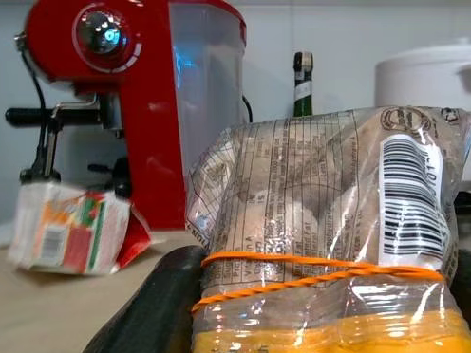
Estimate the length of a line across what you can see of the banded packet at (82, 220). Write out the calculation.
True span ≈ 7.1 cm
Edge pixels: (74, 273), (88, 191)
Span in pixels = √((88 - 74)² + (273 - 191)²) = 83 px
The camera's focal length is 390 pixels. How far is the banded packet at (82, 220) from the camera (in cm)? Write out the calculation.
Depth = focal length · true span / span in pixels = 390 · 7.1 / 83 = 33.4 cm
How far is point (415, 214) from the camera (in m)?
0.074
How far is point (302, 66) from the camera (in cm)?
58.6
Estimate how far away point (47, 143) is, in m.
0.487
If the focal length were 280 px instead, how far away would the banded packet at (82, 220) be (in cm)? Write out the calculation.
Depth = focal length · true span / span in pixels = 280 · 7.1 / 83 = 24.0 cm
